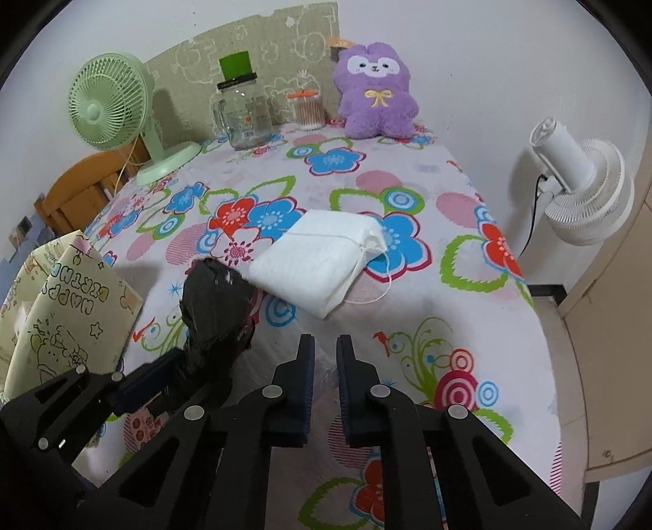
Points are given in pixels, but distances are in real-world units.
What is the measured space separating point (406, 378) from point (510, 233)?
77.9 centimetres

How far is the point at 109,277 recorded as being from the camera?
0.495 feet

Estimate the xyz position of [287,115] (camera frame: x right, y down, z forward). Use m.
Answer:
(-0.081, -0.364, 0.467)

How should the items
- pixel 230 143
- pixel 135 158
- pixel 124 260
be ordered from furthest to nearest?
1. pixel 135 158
2. pixel 230 143
3. pixel 124 260

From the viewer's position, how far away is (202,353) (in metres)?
0.11

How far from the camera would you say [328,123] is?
17.40 inches

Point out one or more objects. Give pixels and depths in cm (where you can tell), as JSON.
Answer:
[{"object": "floral tablecloth", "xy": [408, 196], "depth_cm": 24.6}, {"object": "purple plush toy", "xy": [375, 92], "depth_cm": 31.3}, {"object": "white cloth pouch", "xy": [322, 261], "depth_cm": 16.3}, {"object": "white fan", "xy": [579, 192]}]

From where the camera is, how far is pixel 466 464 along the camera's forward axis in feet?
0.14

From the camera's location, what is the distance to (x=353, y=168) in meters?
0.29

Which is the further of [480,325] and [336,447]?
[480,325]

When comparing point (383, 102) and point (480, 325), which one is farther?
point (383, 102)

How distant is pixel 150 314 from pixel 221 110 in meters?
0.36

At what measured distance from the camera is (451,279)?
17.4 cm

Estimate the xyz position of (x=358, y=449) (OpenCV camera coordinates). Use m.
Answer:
(0.019, 0.092, 0.112)

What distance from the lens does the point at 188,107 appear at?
43.6cm

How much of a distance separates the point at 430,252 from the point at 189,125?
0.62m

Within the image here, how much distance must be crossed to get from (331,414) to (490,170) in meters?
0.67

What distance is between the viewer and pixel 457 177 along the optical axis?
0.27 meters
